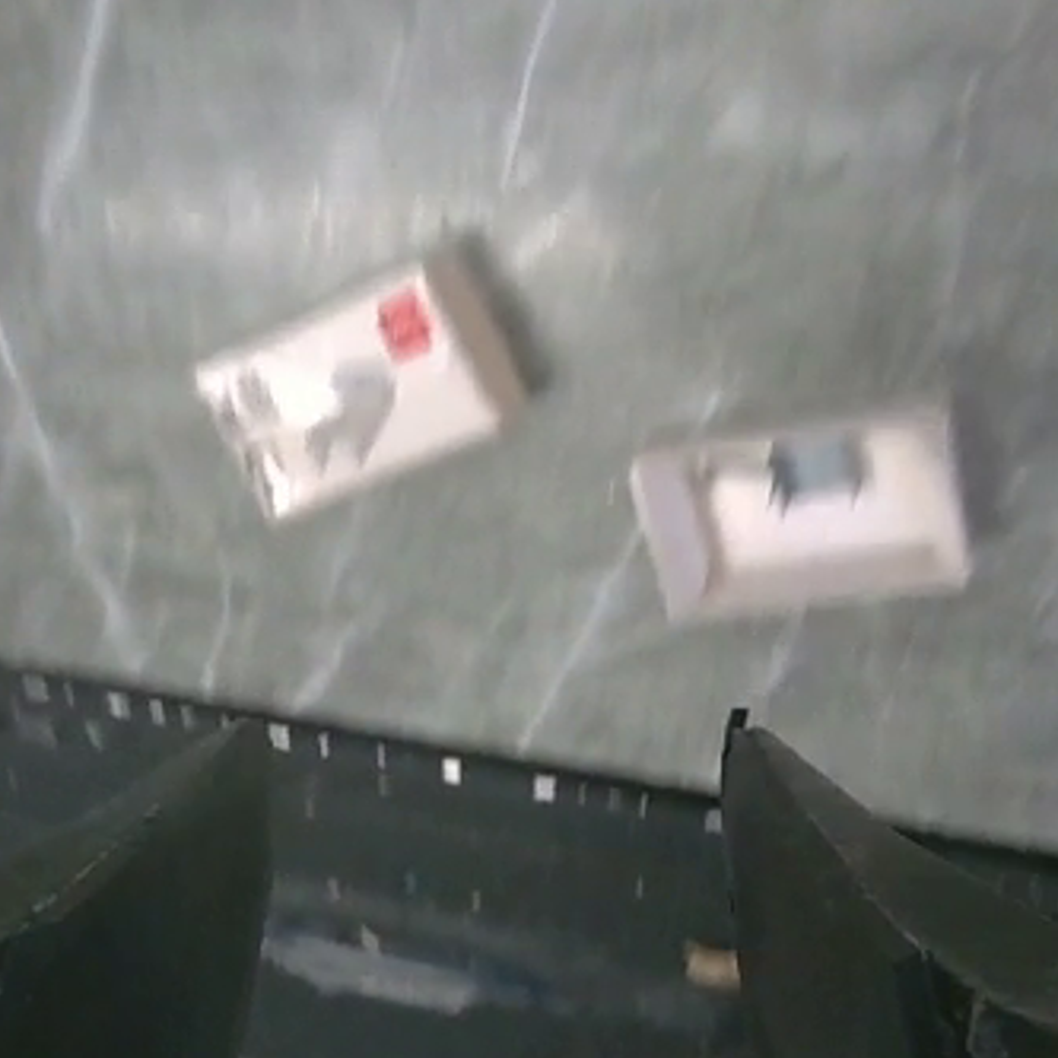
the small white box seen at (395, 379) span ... 5.4 centimeters.
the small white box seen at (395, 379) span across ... 3.0 centimeters.
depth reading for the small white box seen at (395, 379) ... 21.3 centimeters.
